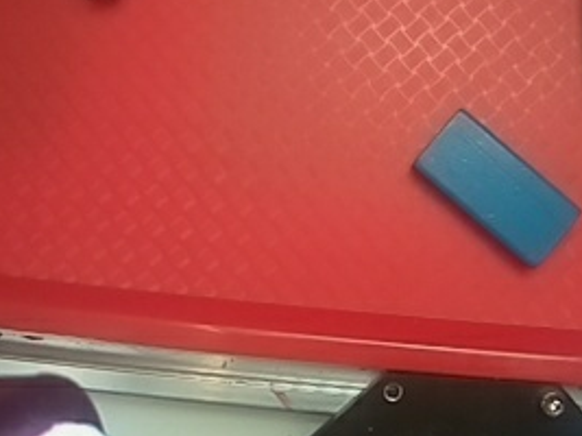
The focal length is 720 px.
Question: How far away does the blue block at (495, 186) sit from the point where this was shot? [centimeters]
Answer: 28.2 centimeters

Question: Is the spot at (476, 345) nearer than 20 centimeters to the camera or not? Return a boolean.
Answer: False

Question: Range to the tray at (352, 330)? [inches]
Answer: 11.4 inches

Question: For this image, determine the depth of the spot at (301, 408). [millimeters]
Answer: 300 millimeters

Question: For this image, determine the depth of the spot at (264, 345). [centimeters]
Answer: 29.3 centimeters

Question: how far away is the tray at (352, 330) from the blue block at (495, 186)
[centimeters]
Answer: 8.1 centimeters

